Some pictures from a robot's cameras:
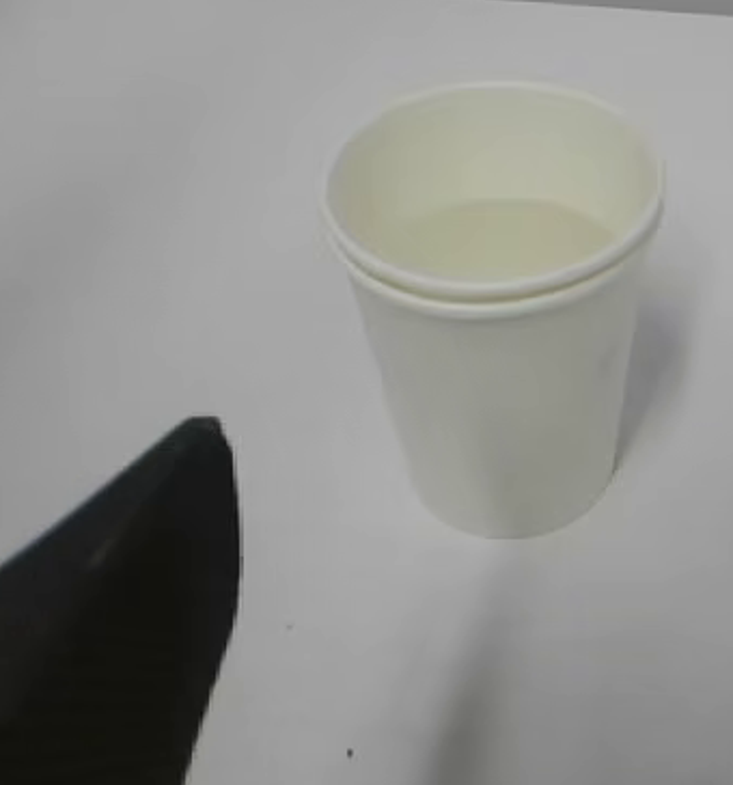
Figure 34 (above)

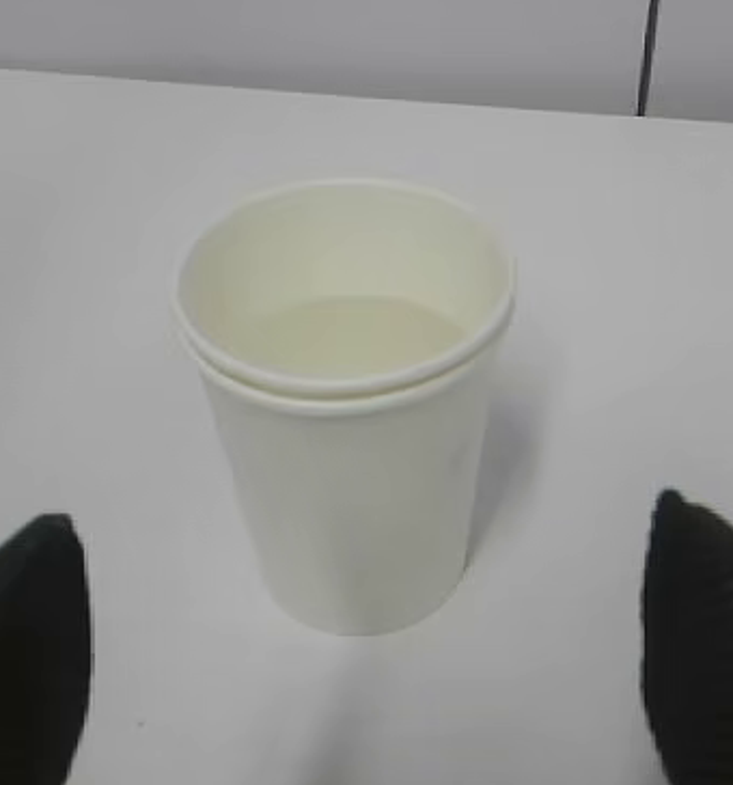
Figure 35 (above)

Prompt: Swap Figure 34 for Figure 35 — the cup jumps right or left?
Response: left

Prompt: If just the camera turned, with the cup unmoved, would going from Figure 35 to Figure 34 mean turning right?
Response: no

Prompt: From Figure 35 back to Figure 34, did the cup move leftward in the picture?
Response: no

